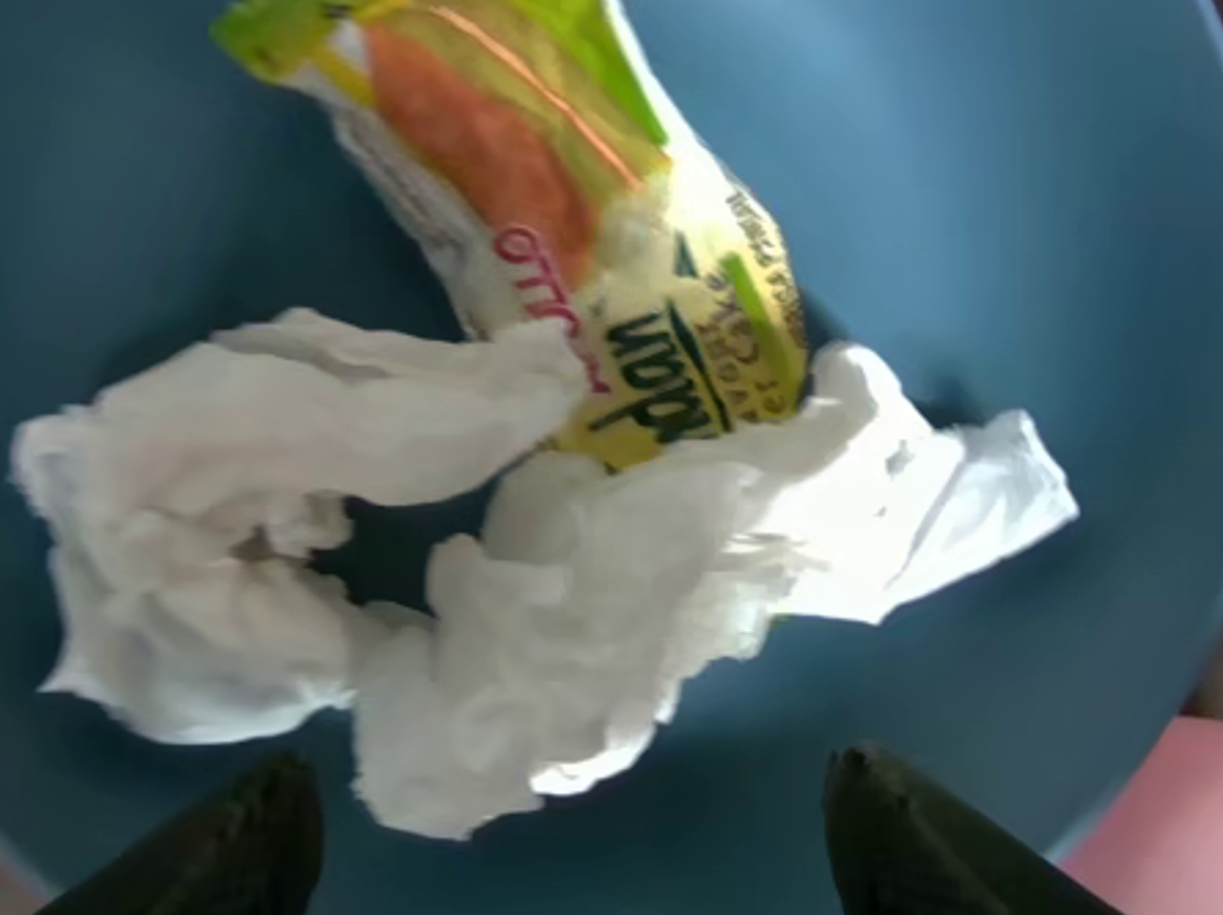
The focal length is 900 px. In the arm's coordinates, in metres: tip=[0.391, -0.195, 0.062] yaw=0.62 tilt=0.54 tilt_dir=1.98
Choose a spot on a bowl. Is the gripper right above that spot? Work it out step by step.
Bowl: at (45, 199)
Going straight down, the gripper lands at: (538, 744)
Offset right in the image ≈ -0.075 m
Offset up in the image ≈ 0.078 m
Image right, in the arm's axes = (cos(yaw), sin(yaw)) = (cos(0.62), sin(0.62)) = (0.814, 0.581)
Image up, in the arm's axes = (-sin(yaw), cos(yaw)) = (-0.581, 0.814)
Move = offset right × image right + offset up × image up = -0.075 × (0.814, 0.581) + 0.078 × (-0.581, 0.814) = (-0.106, 0.020) m
Goal = tip + move = (0.391, -0.195) + (-0.106, 0.020) = (0.285, -0.175) m
Distance to move = √((-0.106)² + 0.020²) = 0.108 m
Lined up (within 0.02 m)? 0.108 ≥ 0.02, so no
